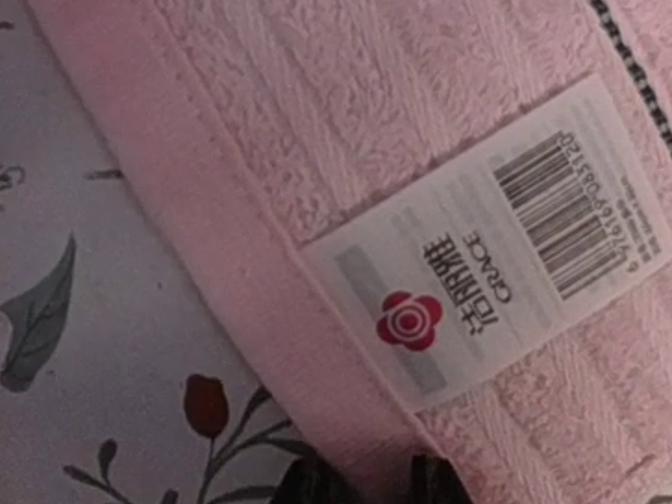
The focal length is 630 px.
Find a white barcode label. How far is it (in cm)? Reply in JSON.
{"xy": [497, 239], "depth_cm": 9.0}
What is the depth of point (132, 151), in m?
0.089
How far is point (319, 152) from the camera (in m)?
0.089
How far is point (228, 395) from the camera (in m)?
0.093
